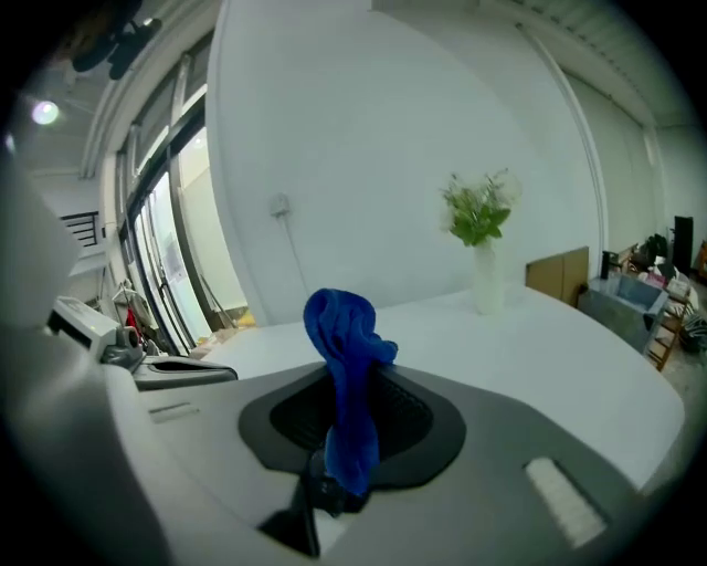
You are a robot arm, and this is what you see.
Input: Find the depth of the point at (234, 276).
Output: Around 121.0 cm.
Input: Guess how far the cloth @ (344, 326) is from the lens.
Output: Estimated at 10.2 cm.
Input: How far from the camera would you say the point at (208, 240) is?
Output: Somewhere near 116.3 cm.
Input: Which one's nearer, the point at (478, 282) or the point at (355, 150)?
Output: The point at (478, 282) is the nearer one.
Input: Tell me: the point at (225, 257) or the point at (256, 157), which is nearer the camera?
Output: The point at (256, 157) is closer.
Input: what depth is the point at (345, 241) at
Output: It's roughly 68.9 cm from the lens.
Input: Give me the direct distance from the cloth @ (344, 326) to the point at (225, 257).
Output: Looks like 152.8 cm.
